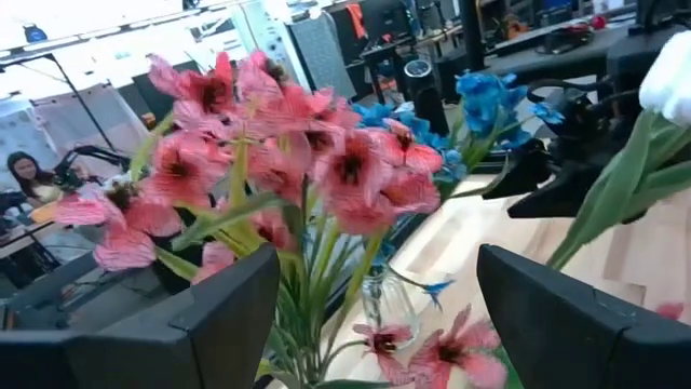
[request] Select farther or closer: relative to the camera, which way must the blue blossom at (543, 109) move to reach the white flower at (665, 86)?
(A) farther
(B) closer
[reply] (B) closer
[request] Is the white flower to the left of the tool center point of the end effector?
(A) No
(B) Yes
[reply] (A) No
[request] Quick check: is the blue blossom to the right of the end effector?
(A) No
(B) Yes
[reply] (B) Yes
